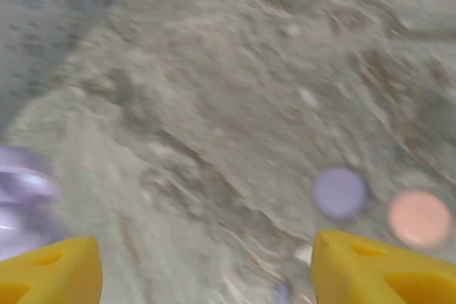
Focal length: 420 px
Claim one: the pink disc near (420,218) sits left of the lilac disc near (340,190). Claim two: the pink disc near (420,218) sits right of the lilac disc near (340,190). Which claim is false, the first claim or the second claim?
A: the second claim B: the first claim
B
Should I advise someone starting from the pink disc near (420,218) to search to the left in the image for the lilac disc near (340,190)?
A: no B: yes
B
